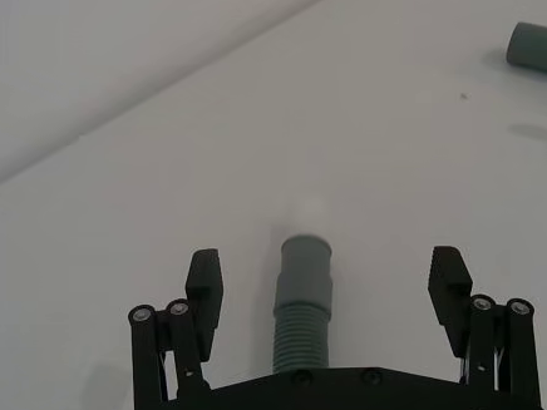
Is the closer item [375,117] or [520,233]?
[520,233]

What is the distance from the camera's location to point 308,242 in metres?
0.230

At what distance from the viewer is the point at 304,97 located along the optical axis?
1.073 feet

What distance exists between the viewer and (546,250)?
0.250 meters

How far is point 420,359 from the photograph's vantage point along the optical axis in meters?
0.209

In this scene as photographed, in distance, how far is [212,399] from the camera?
0.102 metres

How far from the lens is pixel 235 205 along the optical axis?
26.3cm

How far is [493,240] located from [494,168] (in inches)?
2.23

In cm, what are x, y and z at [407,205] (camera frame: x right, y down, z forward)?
(7.4, 0.0, 26.9)

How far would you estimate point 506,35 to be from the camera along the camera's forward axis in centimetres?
38.5

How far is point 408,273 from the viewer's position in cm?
23.8

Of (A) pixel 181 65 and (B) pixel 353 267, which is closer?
(B) pixel 353 267

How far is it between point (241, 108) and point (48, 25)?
11.6cm

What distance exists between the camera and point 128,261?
238mm

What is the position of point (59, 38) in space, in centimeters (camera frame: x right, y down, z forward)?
(-12.2, -9.5, 29.0)

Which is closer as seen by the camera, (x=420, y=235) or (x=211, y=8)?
(x=420, y=235)

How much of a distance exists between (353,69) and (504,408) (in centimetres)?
29.0

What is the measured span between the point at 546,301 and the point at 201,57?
0.909ft

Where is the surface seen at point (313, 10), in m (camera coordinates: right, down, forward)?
(0.032, -0.158, 0.399)

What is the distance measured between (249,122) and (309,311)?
0.145 m

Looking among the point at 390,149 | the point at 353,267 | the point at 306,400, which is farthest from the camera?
the point at 390,149

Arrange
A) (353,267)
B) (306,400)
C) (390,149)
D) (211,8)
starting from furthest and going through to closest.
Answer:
1. (211,8)
2. (390,149)
3. (353,267)
4. (306,400)

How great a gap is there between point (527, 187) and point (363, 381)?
0.223 meters
